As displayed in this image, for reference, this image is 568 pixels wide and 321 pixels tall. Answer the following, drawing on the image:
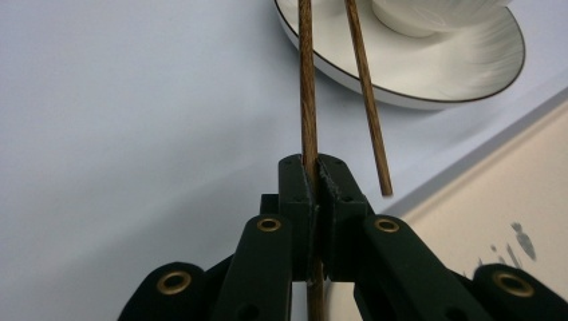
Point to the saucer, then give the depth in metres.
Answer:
(470, 74), 0.207 metres

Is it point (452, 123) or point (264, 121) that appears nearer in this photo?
point (264, 121)

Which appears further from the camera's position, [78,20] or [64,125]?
[78,20]

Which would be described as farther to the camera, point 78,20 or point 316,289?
point 78,20

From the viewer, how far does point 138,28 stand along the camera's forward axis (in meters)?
0.196

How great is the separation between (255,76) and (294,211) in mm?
137

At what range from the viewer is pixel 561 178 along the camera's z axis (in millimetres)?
191

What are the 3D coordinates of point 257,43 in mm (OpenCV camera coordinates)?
(-19, -84, 206)

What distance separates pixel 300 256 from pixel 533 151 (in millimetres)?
210

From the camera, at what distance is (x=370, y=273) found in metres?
0.065

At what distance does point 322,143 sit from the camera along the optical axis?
0.582ft

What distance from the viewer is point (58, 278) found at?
0.125 m

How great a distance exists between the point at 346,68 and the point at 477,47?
11.1cm

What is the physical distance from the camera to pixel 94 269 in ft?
0.422

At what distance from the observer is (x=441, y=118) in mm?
203

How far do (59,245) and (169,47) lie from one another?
13.2cm

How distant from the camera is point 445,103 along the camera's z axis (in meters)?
0.163

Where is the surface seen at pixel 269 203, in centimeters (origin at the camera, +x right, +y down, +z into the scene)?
(-0.4, 1.3, 9.0)
